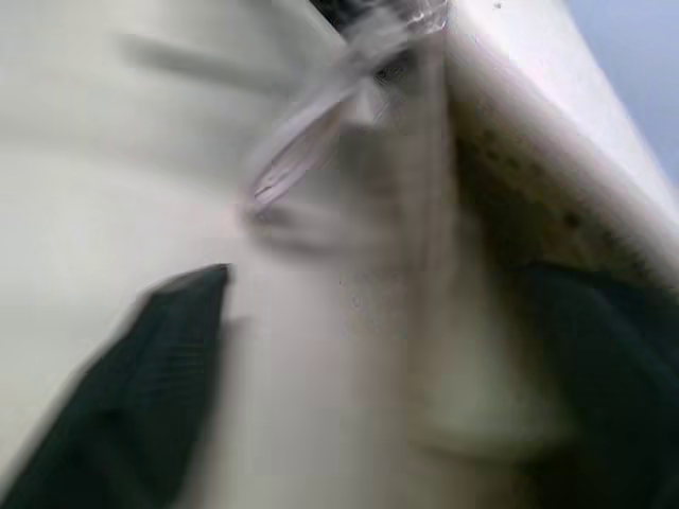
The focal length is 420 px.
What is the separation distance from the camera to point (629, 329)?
0.221 feet

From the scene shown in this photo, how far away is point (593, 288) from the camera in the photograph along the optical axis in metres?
0.076

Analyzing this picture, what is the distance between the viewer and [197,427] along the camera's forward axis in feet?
0.241

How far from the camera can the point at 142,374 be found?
0.202 feet

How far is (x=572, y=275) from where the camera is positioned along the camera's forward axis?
0.263 ft

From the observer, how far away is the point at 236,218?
126 millimetres

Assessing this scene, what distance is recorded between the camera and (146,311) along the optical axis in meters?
0.070

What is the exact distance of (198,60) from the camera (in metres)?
0.157
